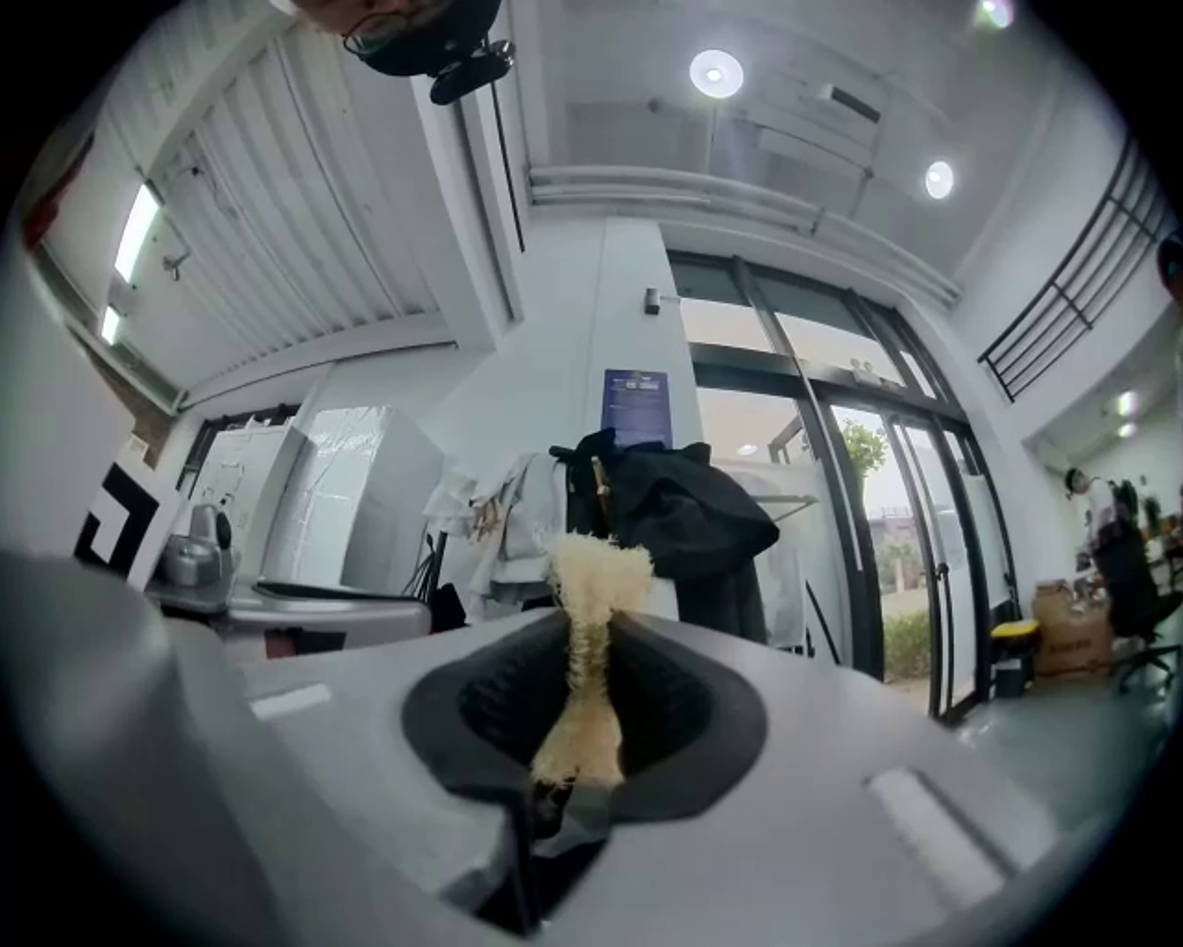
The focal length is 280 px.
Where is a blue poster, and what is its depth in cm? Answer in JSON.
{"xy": [634, 396], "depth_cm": 124.3}
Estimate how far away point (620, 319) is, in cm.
151.8
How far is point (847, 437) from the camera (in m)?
1.60
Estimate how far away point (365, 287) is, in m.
1.25
